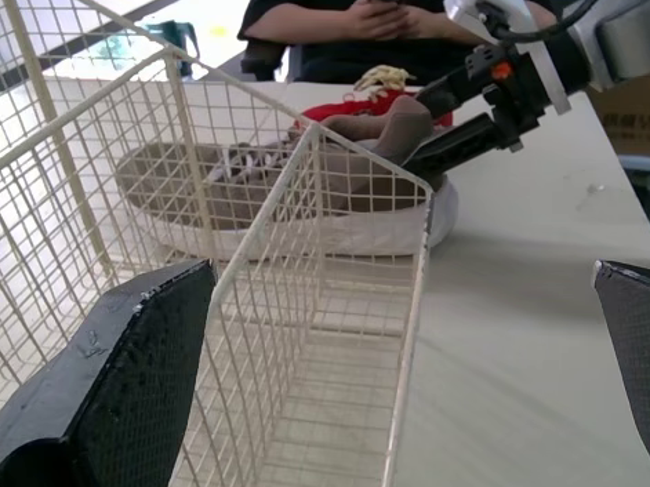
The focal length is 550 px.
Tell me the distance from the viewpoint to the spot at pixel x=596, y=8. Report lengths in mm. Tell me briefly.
About 335 millimetres.
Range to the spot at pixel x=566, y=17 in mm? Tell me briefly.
About 332 millimetres from the camera.
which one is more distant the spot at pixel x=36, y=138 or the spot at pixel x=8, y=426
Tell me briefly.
It's the spot at pixel x=36, y=138.
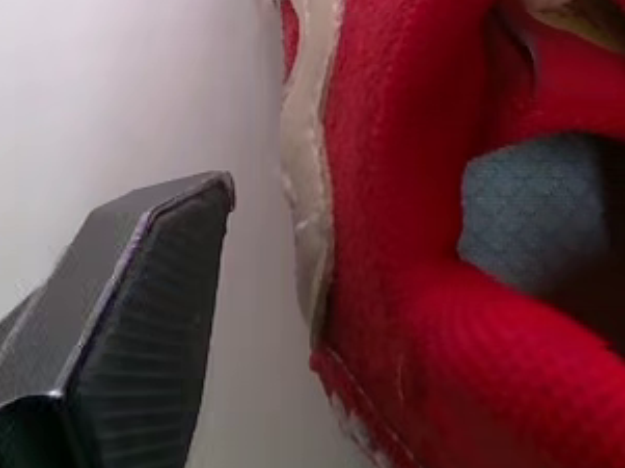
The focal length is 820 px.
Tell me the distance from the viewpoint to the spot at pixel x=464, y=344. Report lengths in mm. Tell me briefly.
About 66 millimetres.
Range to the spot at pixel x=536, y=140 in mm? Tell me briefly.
About 84 millimetres from the camera.
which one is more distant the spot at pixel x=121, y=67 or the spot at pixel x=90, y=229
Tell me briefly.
It's the spot at pixel x=121, y=67.
